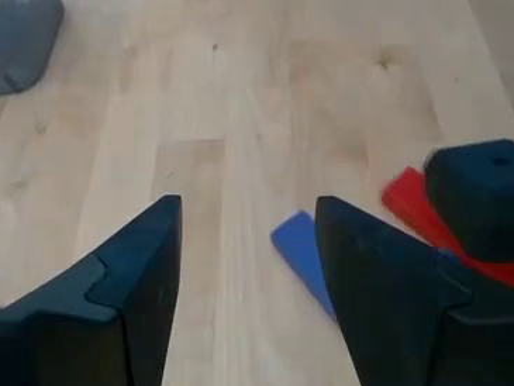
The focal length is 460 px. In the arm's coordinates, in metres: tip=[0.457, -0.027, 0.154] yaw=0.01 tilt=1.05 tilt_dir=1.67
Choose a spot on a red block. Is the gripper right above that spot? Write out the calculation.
Red block: pixel (406, 202)
Spot straight below the gripper: (274, 379)
Error right in the image ≈ 0.083 m
Error up in the image ≈ 0.084 m
Image right, in the arm's axes = (cos(yaw), sin(yaw)) = (cos(0.01), sin(0.01)) = (1.000, 0.010)
Image up, in the arm's axes = (-sin(yaw), cos(yaw)) = (-0.010, 1.000)
Move = error right · image right + error up · image up = 0.083 · (1.000, 0.010) + 0.084 · (-0.010, 1.000) = (0.082, 0.085) m
Goal = tip + move = (0.457, -0.027) + (0.082, 0.085) = (0.539, 0.058) m
Length of the move = √(0.082² + 0.085²) = 0.118 m
Lined up (within 0.02 m)? 0.118 ≥ 0.02, so no
